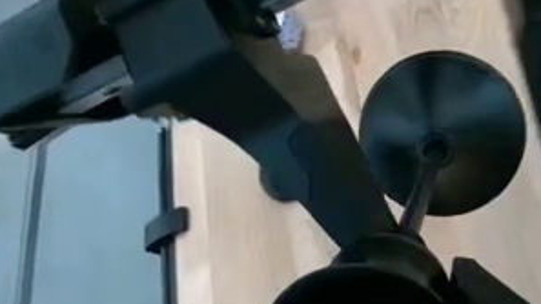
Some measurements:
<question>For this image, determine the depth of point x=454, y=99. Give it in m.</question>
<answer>I'd estimate 0.162 meters.</answer>
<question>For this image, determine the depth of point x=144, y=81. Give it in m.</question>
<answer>I'd estimate 0.131 meters.</answer>
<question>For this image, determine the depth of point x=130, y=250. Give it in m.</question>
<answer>I'd estimate 2.077 meters.</answer>
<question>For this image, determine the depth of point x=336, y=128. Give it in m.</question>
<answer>I'd estimate 0.142 meters.</answer>
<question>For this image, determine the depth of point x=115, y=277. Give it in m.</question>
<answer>I'd estimate 2.075 meters.</answer>
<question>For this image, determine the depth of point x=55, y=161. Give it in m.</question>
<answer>I'd estimate 2.663 meters.</answer>
